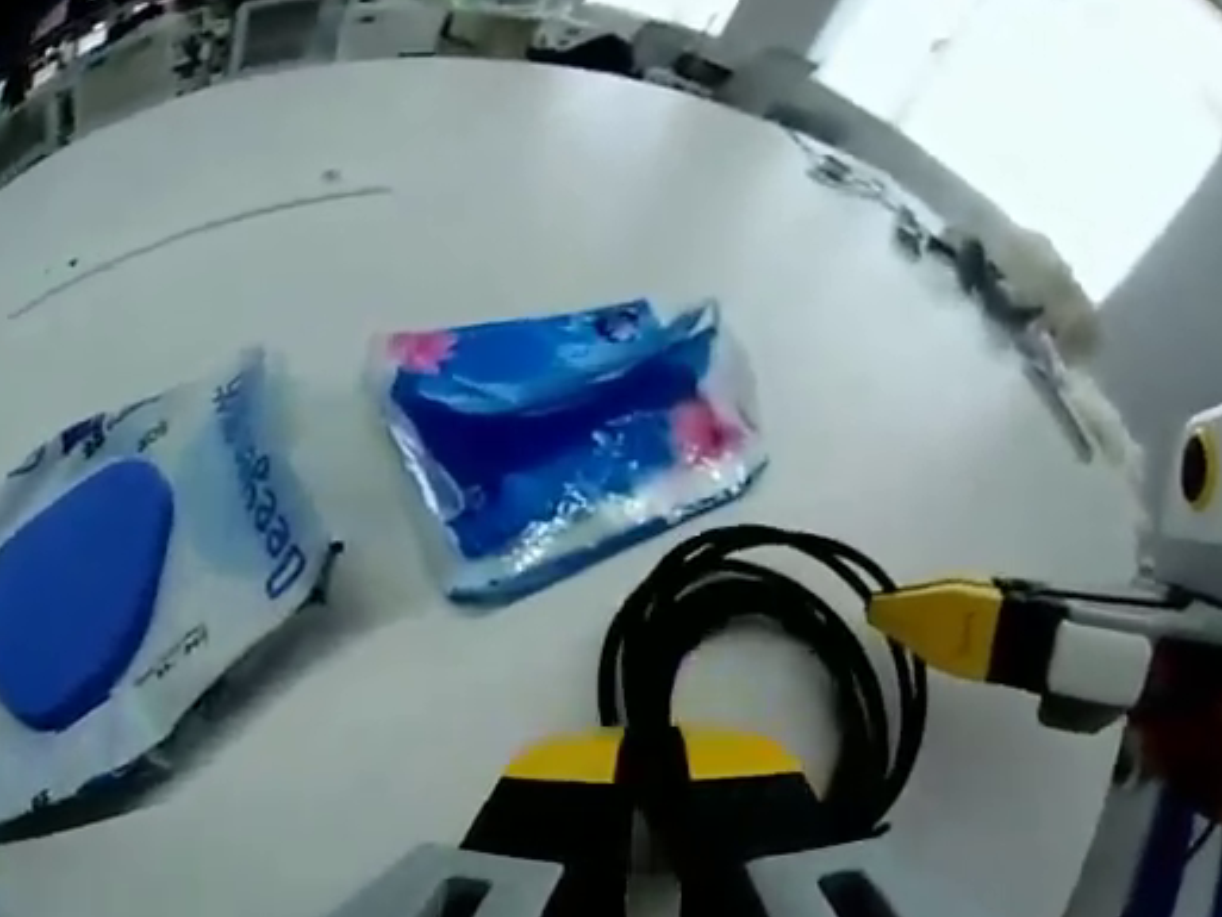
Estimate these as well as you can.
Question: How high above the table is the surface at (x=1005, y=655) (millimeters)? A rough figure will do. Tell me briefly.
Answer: Relative to the table, the height of the surface at (x=1005, y=655) is 62 mm.

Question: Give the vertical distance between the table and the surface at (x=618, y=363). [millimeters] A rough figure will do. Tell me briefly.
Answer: Measured up from the table, the surface at (x=618, y=363) is at 29 mm.

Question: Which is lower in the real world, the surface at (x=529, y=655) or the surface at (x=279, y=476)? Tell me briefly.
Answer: Of the surface at (x=529, y=655) and the surface at (x=279, y=476), the surface at (x=529, y=655) is lower.

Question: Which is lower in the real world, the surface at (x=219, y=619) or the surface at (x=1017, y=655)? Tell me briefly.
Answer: The one that's lower is the surface at (x=219, y=619).

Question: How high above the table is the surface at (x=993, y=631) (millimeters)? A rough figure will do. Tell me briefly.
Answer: The surface at (x=993, y=631) is 62 mm above the table.

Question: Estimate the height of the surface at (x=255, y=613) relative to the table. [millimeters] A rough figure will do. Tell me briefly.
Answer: The surface at (x=255, y=613) is 18 mm above the table.

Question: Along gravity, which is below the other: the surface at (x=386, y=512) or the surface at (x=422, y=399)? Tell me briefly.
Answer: The one that's lower is the surface at (x=386, y=512).

